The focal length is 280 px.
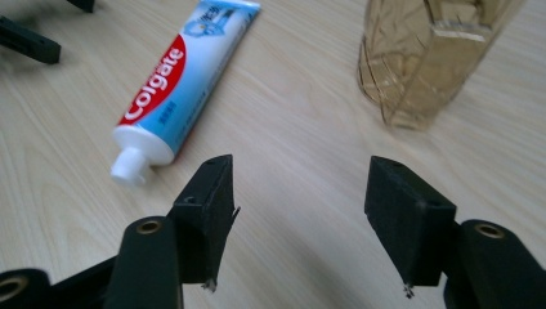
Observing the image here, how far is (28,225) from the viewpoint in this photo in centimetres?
17.0

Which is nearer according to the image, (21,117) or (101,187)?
(101,187)

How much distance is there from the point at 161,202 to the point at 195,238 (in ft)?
0.366

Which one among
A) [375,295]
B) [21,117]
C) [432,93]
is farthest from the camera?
[21,117]

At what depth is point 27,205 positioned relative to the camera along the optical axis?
17.8 centimetres

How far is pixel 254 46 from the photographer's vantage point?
0.245 metres

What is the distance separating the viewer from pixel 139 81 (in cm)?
23.3

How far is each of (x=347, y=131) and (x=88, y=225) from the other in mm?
173

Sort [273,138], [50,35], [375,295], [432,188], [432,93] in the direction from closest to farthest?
1. [432,188]
2. [375,295]
3. [432,93]
4. [273,138]
5. [50,35]

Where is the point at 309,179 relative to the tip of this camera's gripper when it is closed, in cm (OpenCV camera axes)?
(1.4, 0.9, 6.1)

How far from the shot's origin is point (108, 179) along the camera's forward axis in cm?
18.4

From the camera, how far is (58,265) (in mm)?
156

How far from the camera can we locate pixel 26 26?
0.292 m

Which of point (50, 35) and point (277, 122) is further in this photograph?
point (50, 35)

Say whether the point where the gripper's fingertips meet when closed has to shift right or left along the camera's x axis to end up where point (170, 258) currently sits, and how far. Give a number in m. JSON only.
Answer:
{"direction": "left", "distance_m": 0.029}

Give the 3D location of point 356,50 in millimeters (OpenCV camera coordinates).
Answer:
(70, -86, 233)

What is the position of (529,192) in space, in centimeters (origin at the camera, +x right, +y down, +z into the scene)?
(14.6, 2.2, 15.8)

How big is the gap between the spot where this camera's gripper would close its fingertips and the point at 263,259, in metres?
0.064

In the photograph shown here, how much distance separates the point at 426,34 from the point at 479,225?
106 millimetres

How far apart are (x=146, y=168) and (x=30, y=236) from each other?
82 mm

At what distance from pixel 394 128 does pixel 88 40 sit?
291mm

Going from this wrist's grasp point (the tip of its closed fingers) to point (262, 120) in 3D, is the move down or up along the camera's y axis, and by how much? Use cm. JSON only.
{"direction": "up", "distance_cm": 3.1}

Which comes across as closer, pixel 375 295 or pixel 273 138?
pixel 375 295

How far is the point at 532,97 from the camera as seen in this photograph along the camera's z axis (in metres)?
0.194

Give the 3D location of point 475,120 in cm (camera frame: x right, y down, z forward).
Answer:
(13.7, -2.3, 18.7)

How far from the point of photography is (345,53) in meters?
0.232

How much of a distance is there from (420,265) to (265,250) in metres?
0.093
